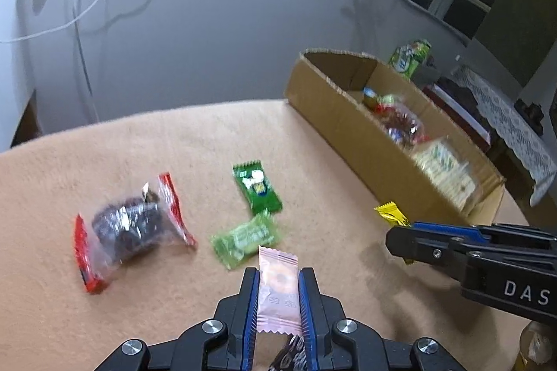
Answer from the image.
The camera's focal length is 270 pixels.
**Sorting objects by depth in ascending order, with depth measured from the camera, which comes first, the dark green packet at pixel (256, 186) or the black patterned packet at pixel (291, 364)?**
the black patterned packet

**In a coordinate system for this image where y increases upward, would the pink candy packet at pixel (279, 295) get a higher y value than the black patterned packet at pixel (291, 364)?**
yes

